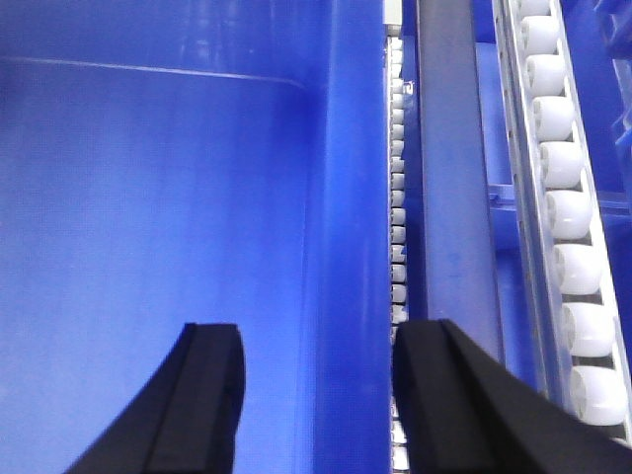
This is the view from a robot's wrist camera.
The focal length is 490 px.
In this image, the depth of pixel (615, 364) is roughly two hundred sixty-five millimetres.
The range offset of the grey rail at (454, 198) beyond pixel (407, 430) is one hundred seventy-seven millimetres.
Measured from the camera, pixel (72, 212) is two hundred seventy-four millimetres away.
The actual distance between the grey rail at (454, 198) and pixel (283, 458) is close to one hundred sixty-seven millimetres.
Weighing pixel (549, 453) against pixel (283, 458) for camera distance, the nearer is pixel (549, 453).
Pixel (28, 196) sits two hundred eighty-three millimetres from the camera.
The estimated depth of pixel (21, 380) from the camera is two hundred fifty-eight millimetres.
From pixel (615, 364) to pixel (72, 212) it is three hundred seven millimetres.
